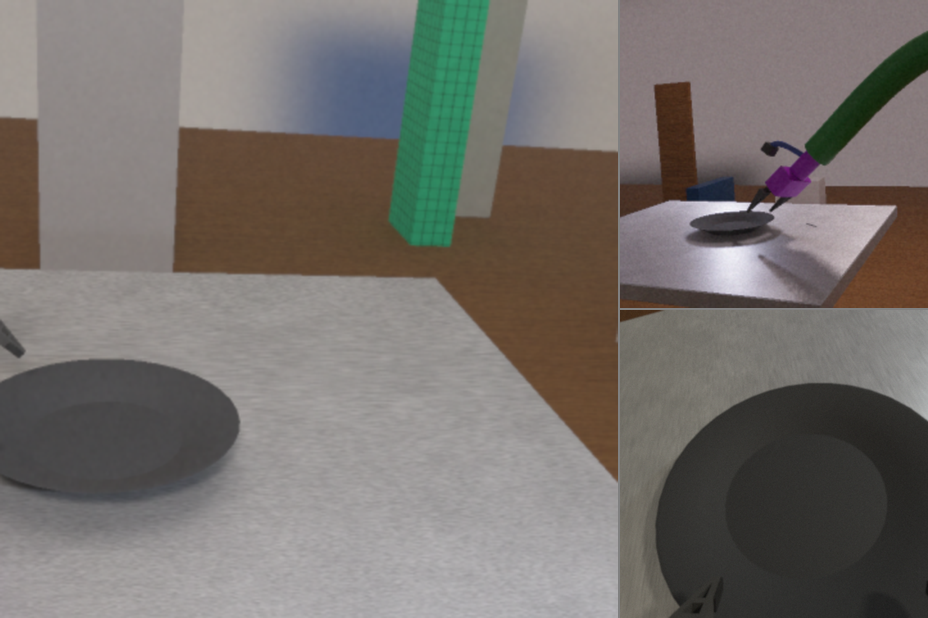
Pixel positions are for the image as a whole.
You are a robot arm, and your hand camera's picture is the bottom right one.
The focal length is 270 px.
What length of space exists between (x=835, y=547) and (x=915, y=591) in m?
0.049

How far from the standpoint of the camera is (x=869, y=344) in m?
0.289

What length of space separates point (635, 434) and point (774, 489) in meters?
0.167

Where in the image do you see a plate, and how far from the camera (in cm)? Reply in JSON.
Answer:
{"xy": [816, 508], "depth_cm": 18.8}

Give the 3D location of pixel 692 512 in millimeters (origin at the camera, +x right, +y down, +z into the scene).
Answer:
(-58, 35, 196)

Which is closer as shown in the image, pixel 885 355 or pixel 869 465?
pixel 869 465

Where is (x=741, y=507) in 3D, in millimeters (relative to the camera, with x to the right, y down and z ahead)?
(-24, 32, 200)

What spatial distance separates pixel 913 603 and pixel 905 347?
0.799ft

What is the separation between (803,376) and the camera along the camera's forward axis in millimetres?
280

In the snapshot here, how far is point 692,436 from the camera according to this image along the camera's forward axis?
0.856 ft

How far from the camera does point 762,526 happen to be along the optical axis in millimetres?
188

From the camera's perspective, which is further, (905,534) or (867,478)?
(867,478)

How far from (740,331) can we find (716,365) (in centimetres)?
7.2

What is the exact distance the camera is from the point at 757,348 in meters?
0.328

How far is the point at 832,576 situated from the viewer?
0.526 ft

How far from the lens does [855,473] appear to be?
198mm

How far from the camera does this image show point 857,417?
0.217m
